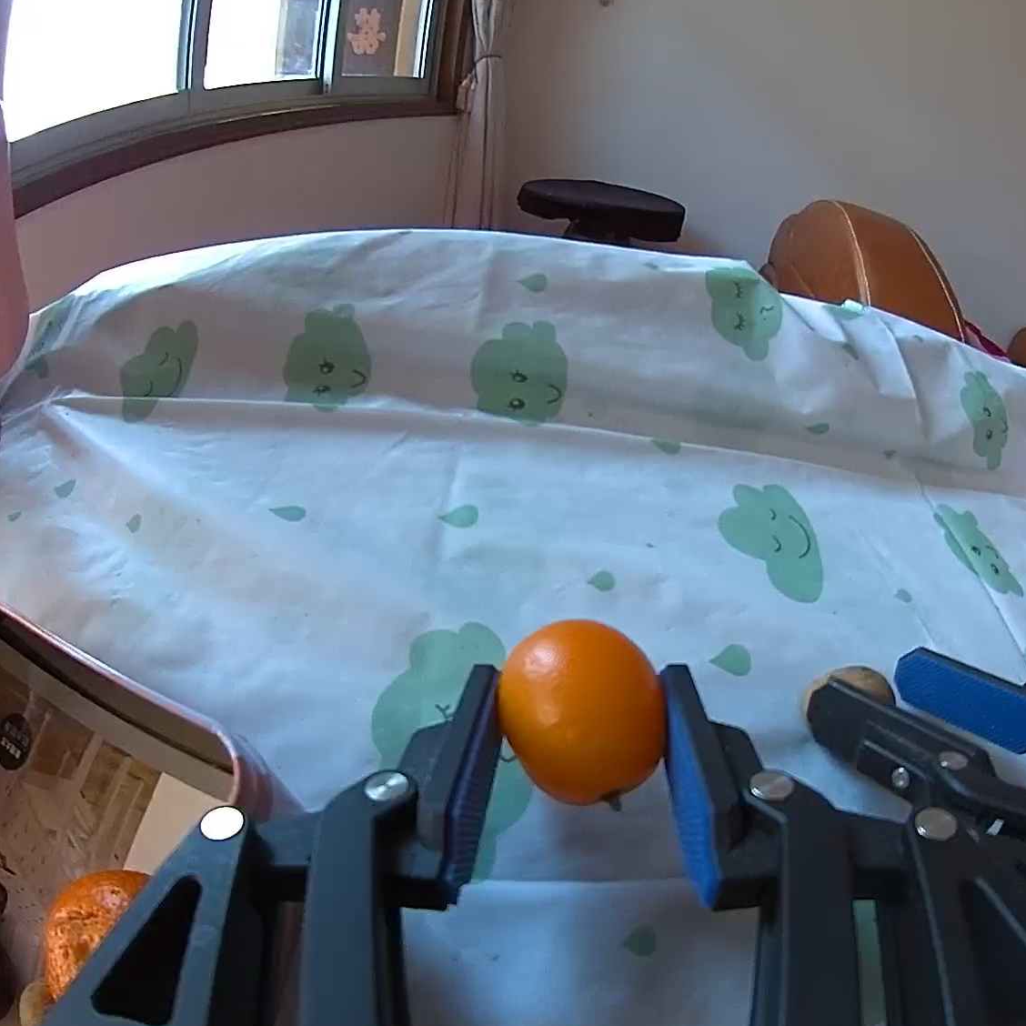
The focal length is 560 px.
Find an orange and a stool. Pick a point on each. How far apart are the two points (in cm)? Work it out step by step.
Orange: at (582, 704), depth ~ 10.0 cm
Stool: at (602, 211), depth ~ 159.8 cm
Difference in the image plane ~ 111.3 cm
Depth difference = 159.8 - 10.0 = 149.8 cm
Straight-line distance = sqrt(difference in the image plane**2 + depth difference**2) = sqrt(111.3**2 + 149.8**2) = 186.6 cm
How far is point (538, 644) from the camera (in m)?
0.110
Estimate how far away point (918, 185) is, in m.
1.598
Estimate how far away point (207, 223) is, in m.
0.897
